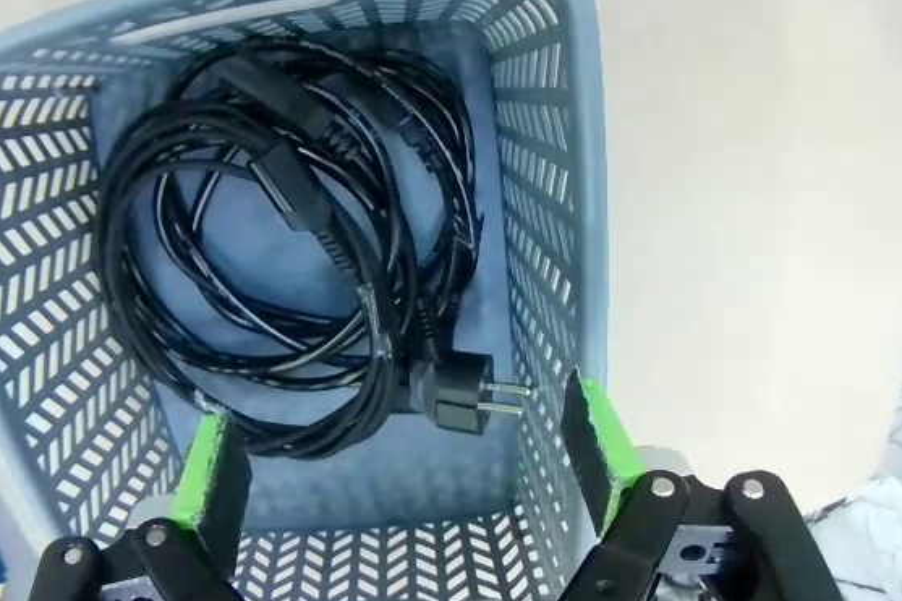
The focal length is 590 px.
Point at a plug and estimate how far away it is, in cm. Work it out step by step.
Pixel: (454, 386)
Edges: (464, 431), (473, 353)
Size in pixels = sqrt((473 - 464)^2 + (431 - 353)^2) = 79 px
True size ≈ 3.4 cm
Depth = focal length * true size / size in pixels = 590 * 3.4 / 79 = 25.4 cm
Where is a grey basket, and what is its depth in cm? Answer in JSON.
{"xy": [0, 119], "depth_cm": 19.1}
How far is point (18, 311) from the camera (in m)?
0.200
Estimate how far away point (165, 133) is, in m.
0.246
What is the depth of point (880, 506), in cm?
133.7
